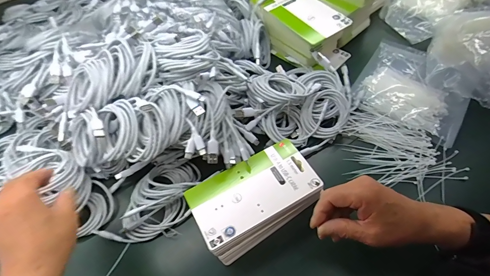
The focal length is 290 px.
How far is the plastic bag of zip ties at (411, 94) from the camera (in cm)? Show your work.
Edge pixels: (365, 65), (464, 118)
Real size ~ 21.4 cm
Apparent size = sqrt((464 - 365)**2 + (118 - 65)**2) = 112 px
Distance from the camera = focal length * real size / apparent size = 290 * 21.4 / 112 = 55.4 cm
